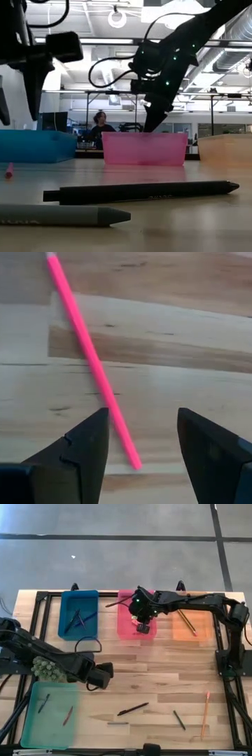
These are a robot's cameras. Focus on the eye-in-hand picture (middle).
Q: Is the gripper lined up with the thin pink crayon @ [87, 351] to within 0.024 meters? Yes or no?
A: no
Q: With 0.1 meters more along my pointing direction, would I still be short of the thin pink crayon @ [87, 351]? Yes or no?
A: no
